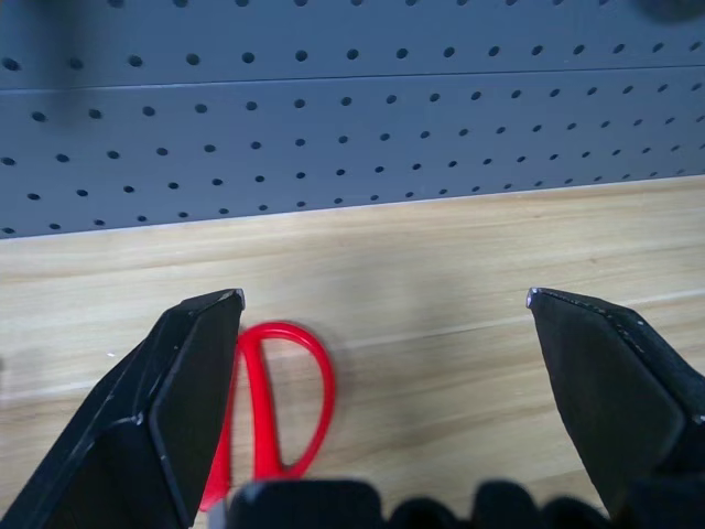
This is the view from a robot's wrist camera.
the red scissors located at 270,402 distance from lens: 20.5 centimetres.
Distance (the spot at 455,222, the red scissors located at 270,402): 16.8 centimetres.
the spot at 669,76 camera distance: 27.0 centimetres.
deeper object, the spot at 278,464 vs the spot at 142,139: The spot at 142,139.
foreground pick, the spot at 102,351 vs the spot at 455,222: The spot at 102,351.
